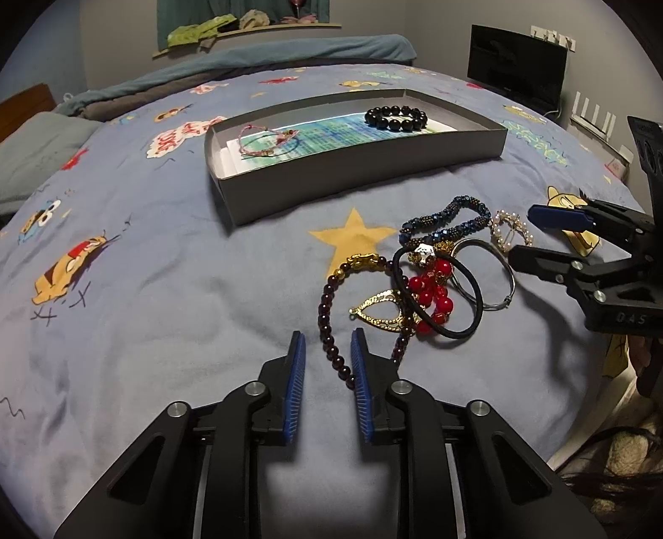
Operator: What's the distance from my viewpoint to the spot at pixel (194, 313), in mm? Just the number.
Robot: 120
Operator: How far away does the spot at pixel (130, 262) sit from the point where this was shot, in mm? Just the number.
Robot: 139
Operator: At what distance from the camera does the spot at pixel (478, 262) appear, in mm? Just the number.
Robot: 147
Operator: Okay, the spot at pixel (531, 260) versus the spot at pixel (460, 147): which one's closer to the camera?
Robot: spot at pixel (531, 260)
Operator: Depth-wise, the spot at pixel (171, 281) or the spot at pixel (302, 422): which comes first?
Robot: spot at pixel (302, 422)
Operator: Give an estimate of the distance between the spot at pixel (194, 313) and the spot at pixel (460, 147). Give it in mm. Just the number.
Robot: 245
